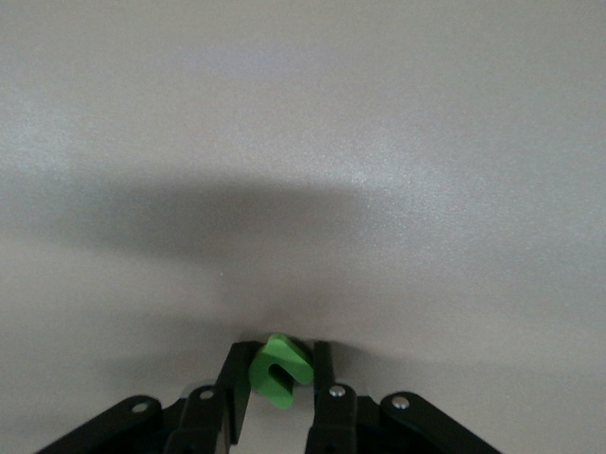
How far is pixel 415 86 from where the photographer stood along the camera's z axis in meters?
0.15

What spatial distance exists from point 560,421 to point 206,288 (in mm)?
162

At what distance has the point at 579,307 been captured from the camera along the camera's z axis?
0.15 meters

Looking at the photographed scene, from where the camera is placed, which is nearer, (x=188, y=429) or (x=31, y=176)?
(x=188, y=429)

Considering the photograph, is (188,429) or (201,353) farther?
(201,353)

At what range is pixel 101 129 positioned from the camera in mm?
150

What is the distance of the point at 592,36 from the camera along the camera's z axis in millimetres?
148

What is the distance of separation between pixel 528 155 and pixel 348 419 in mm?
126

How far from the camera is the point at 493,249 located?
0.15 metres

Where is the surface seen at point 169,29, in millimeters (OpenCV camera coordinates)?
(-56, -81, 148)

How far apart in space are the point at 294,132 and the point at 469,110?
72mm

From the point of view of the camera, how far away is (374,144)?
0.495ft

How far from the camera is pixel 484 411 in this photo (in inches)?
6.17

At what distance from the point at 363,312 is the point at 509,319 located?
63mm

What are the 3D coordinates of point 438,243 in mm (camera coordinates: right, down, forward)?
(56, 6, 153)

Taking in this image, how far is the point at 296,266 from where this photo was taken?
15.4 centimetres

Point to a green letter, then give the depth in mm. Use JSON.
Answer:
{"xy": [280, 370], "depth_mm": 156}
